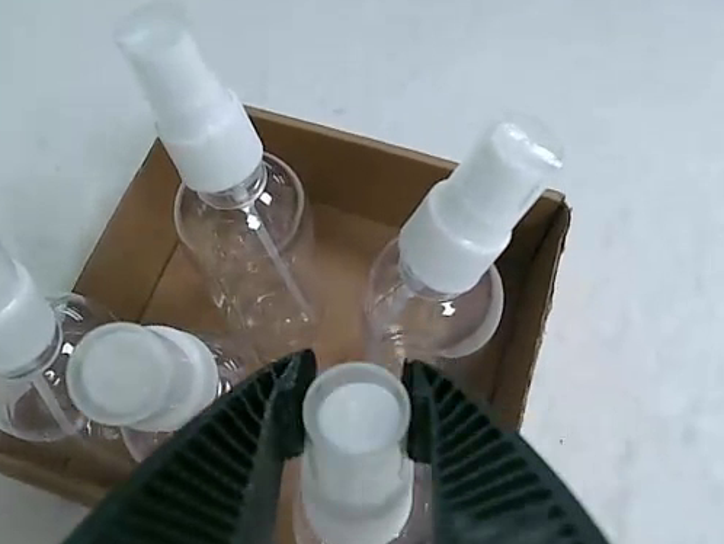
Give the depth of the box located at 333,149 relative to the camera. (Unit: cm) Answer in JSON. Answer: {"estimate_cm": 25.5}
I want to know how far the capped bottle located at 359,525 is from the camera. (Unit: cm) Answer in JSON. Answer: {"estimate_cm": 13.6}
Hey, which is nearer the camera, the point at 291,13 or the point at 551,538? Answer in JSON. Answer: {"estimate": "point at 551,538"}
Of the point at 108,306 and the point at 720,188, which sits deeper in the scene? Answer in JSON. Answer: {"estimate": "point at 720,188"}
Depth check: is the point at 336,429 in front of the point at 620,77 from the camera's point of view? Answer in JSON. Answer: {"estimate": true}
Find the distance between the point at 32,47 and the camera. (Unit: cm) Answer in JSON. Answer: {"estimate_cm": 34.2}
